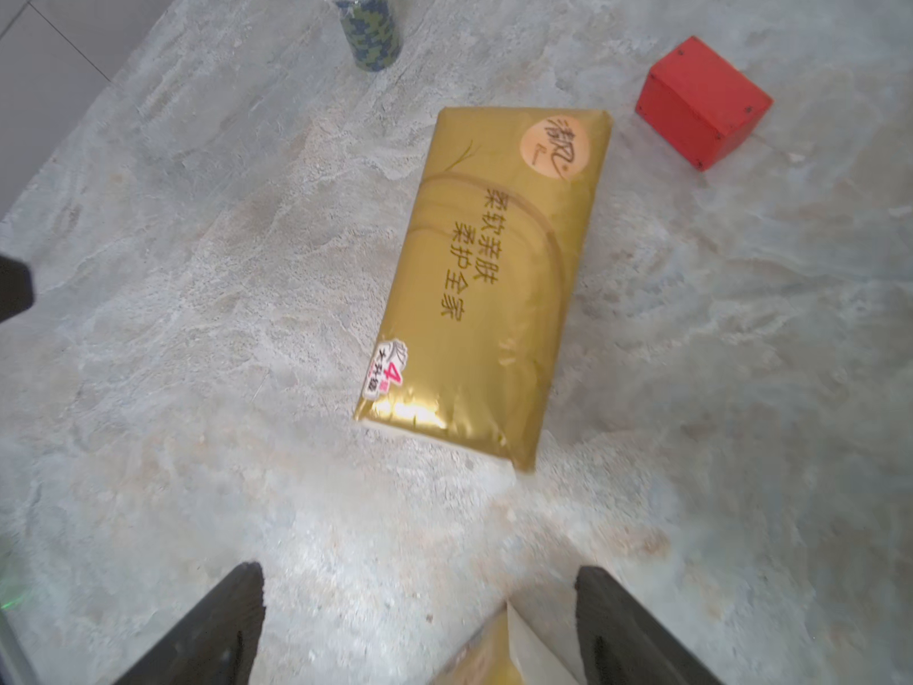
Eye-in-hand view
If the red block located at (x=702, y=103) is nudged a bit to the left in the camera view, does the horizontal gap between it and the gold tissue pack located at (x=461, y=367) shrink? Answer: Yes
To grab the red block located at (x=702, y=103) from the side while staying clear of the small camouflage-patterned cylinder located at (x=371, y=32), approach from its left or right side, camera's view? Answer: Right
